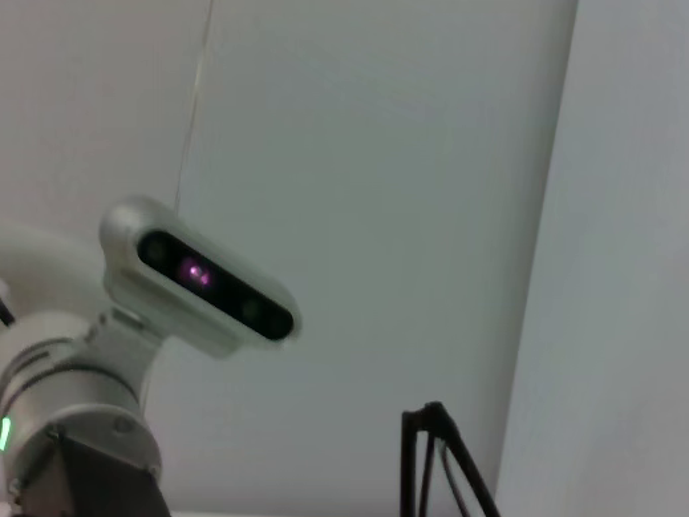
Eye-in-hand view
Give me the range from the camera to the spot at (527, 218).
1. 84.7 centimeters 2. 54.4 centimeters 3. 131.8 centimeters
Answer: 1. 84.7 centimeters
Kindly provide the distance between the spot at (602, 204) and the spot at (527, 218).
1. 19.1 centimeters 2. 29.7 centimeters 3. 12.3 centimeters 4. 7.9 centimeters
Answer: 3. 12.3 centimeters
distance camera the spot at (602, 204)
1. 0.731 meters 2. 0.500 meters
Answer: 1. 0.731 meters
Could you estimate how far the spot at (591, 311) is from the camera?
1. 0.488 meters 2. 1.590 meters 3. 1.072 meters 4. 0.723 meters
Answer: 4. 0.723 meters
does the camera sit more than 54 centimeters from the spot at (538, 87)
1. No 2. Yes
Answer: 2. Yes
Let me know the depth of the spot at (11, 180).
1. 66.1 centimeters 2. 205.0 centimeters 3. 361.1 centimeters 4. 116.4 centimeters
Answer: 1. 66.1 centimeters
